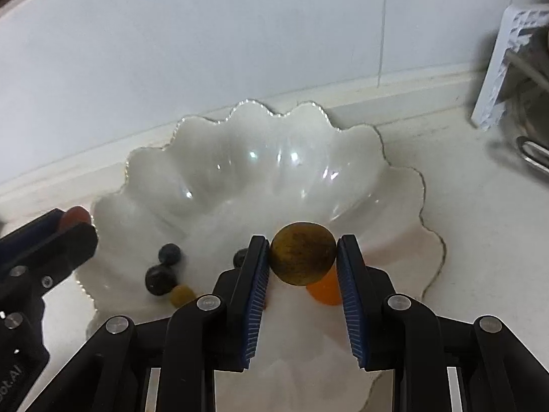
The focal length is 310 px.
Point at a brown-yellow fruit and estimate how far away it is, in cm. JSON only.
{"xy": [302, 254], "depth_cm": 11.4}
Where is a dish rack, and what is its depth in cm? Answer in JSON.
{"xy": [525, 45], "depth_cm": 24.5}
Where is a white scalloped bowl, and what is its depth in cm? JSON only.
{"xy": [254, 172], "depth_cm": 30.7}
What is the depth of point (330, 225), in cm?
27.5
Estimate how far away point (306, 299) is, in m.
0.234
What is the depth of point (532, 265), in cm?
23.2
